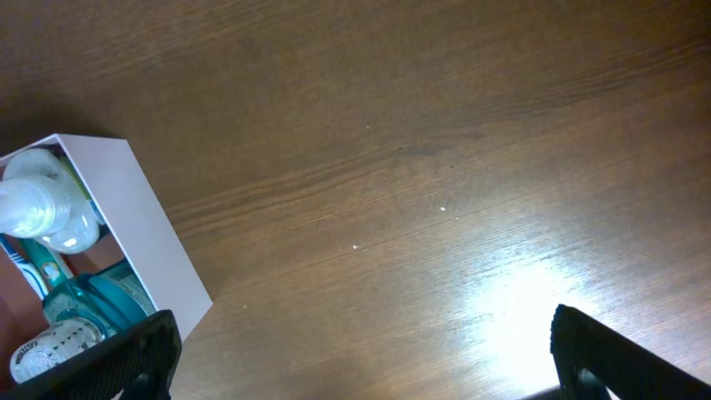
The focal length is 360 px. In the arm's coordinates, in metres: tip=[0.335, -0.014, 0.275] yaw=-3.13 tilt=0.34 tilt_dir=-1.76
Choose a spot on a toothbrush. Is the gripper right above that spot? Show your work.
Toothbrush: pixel (28, 270)
Where the gripper would land: (335, 205)
Error right in the picture ~ -0.297 m
Error up in the picture ~ -0.060 m
Picture right, in the arm's axes = (cos(yaw), sin(yaw)) = (cos(-3.13), sin(-3.13)) = (-1.000, -0.012)
Picture up, in the arm's axes = (-sin(yaw), cos(yaw)) = (0.012, -1.000)
Move = error right * picture right + error up * picture up = -0.297 * (-1.000, -0.012) + (-0.060) * (0.012, -1.000) = (0.296, 0.064) m
Target = tip + move = (0.335, -0.014) + (0.296, 0.064) = (0.631, 0.050) m
Length of the move = sqrt(0.296**2 + 0.064**2) = 0.303 m
Lined up (within 0.02 m)? 0.303 >= 0.02, so no
